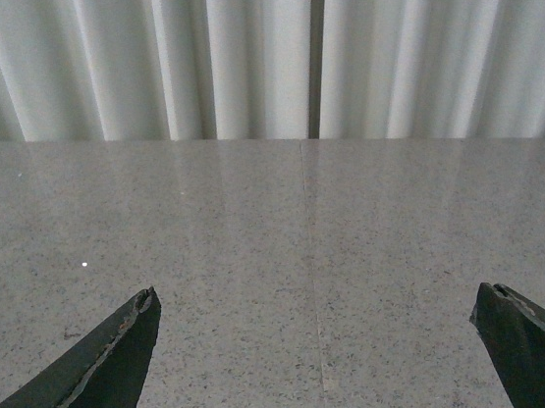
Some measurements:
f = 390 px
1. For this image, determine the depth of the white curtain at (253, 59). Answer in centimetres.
65 centimetres
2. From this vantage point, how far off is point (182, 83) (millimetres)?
649 millimetres
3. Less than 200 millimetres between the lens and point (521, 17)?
Nope
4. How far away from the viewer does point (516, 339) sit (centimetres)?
8 centimetres
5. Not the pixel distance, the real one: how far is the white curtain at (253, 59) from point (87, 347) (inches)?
25 inches
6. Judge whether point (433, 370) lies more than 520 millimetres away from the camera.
Nope
